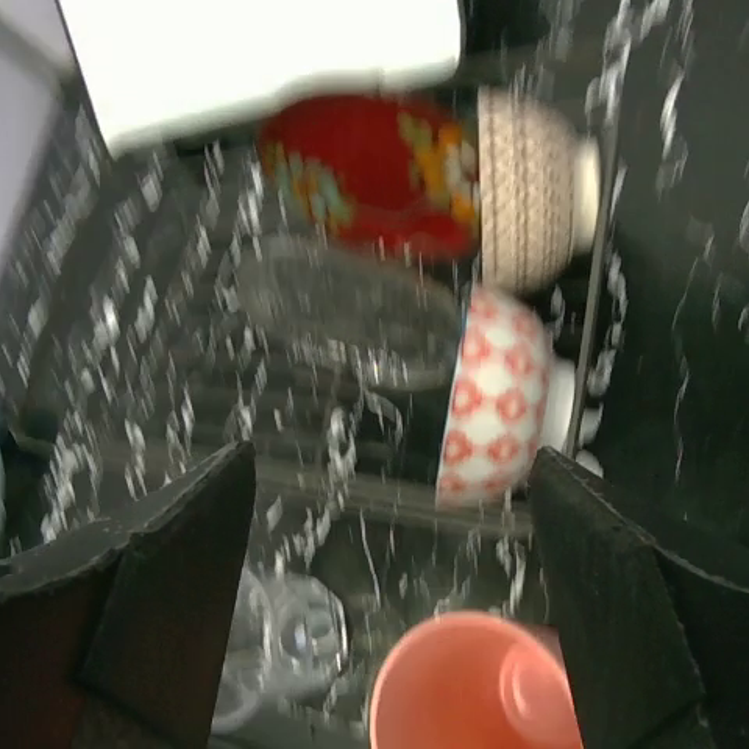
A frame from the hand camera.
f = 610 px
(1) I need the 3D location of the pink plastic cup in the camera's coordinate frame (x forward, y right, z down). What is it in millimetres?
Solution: (310, 40, 152)
